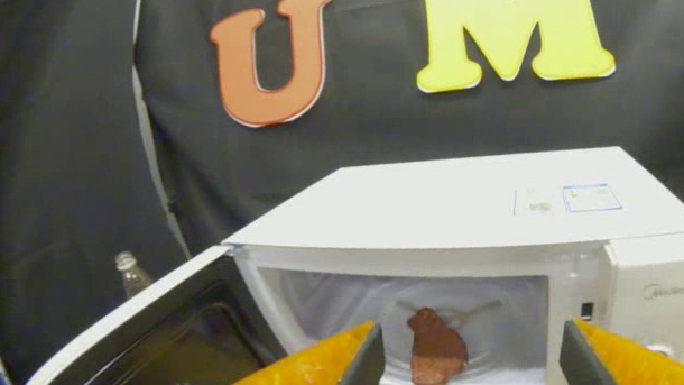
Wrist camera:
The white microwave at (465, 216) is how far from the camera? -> 26.8 centimeters.
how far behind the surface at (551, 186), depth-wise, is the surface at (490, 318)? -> 9.1 centimeters.
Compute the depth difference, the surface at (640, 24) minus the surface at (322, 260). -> 10.7 centimeters.
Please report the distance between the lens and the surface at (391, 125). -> 64.1 centimeters.
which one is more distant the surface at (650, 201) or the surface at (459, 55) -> The surface at (459, 55).
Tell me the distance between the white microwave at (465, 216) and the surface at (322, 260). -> 12.2 centimeters.
